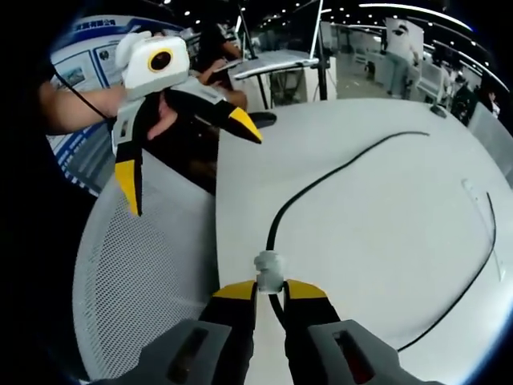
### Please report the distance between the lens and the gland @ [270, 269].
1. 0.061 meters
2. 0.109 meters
2

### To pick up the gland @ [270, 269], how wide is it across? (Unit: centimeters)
1.8 centimeters

